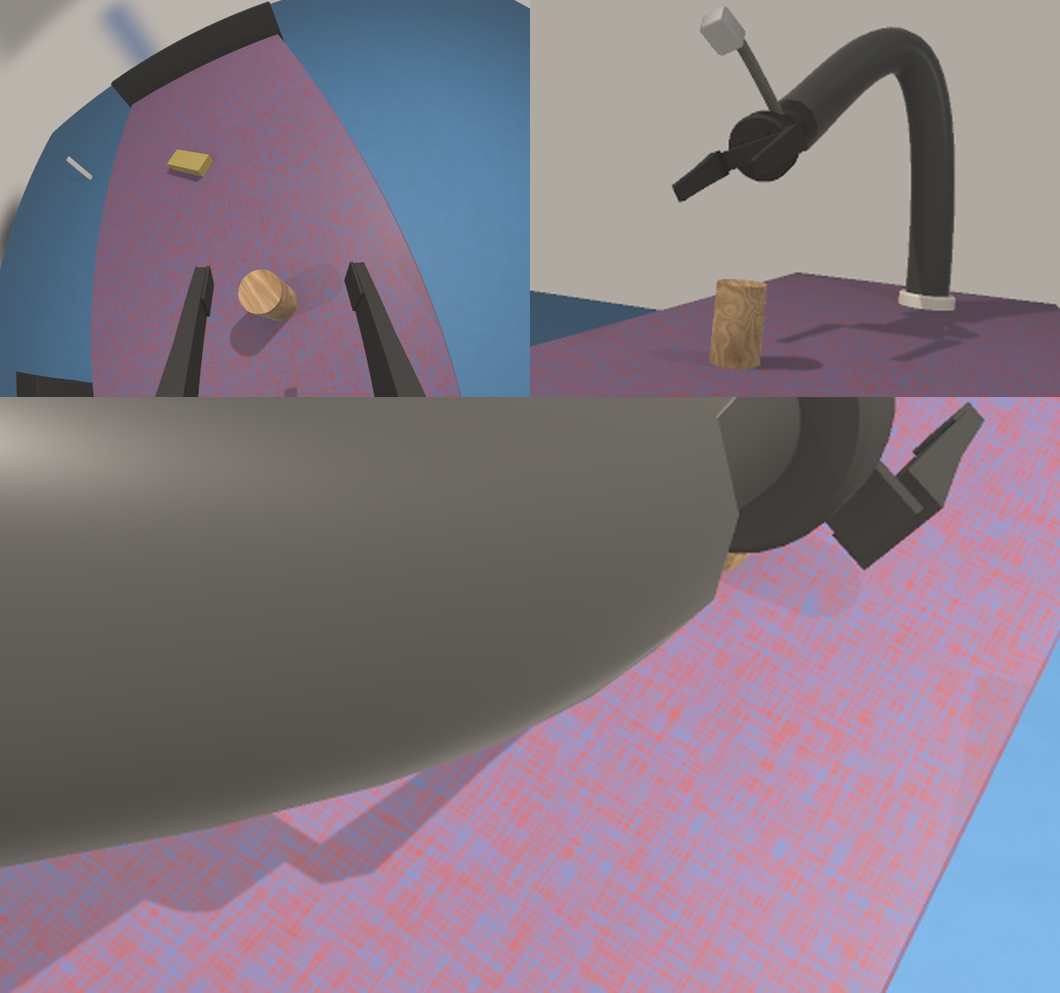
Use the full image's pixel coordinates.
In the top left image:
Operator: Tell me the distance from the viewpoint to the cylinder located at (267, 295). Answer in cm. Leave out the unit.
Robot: 23.3
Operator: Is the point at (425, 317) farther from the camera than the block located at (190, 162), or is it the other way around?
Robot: block located at (190, 162)
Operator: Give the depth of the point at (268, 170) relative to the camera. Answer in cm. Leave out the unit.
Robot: 40.4
